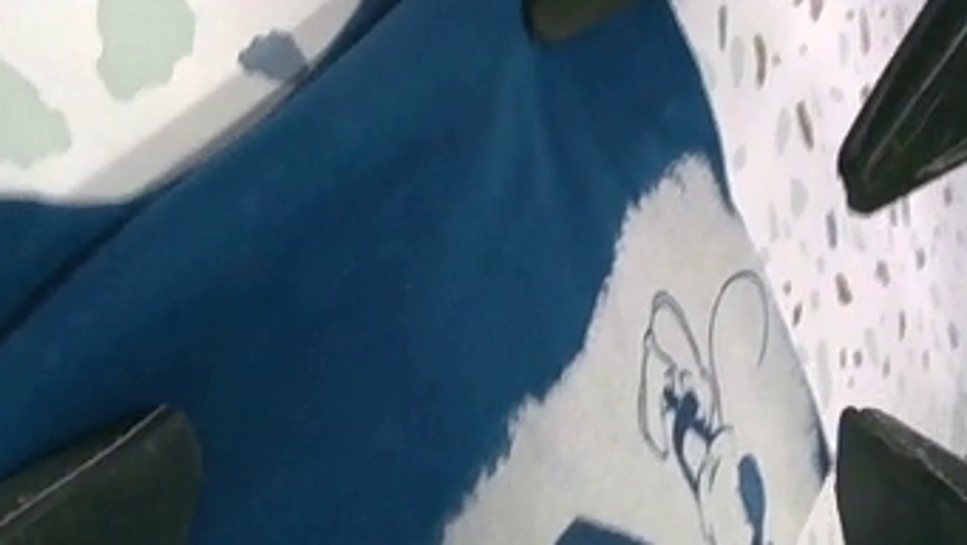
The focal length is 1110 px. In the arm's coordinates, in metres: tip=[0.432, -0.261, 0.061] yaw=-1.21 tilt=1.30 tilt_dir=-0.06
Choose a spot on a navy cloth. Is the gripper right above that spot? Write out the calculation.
Navy cloth: at (367, 296)
Going straight down, the gripper lands at: (339, 437)
Offset right in the image ≈ 0.007 m
Offset up in the image ≈ 0.023 m
Image right, in the arm's axes = (cos(yaw), sin(yaw)) = (cos(-1.21), sin(-1.21)) = (0.353, -0.936)
Image up, in the arm's axes = (-sin(yaw), cos(yaw)) = (0.936, 0.353)
Move = offset right · image right + offset up · image up = 0.007 · (0.353, -0.936) + 0.023 · (0.936, 0.353) = (0.024, 0.002) m
New position = tip + move = (0.432, -0.261) + (0.024, 0.002) = (0.456, -0.259) m
Length of the move = √(0.024² + 0.002²) = 0.024 m
Lined up (within 0.02 m)? 0.024 ≥ 0.02, so no
